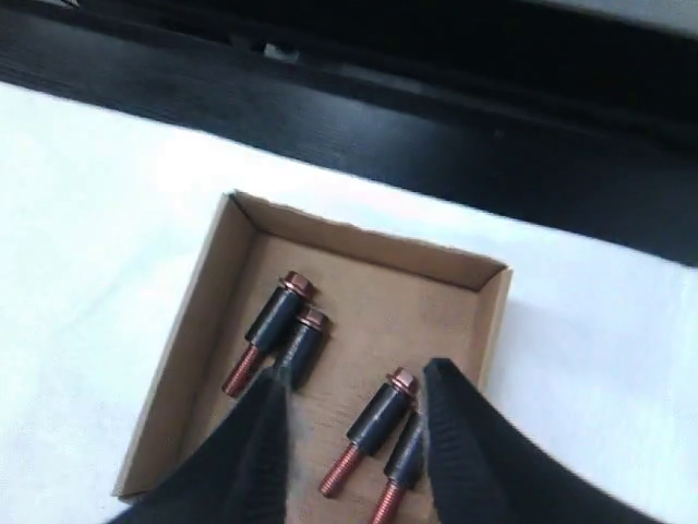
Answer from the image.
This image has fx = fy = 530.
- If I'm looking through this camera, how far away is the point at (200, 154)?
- 32cm
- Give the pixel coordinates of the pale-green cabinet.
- not found
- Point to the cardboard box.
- (365, 289)
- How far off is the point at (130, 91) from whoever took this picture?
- 33cm
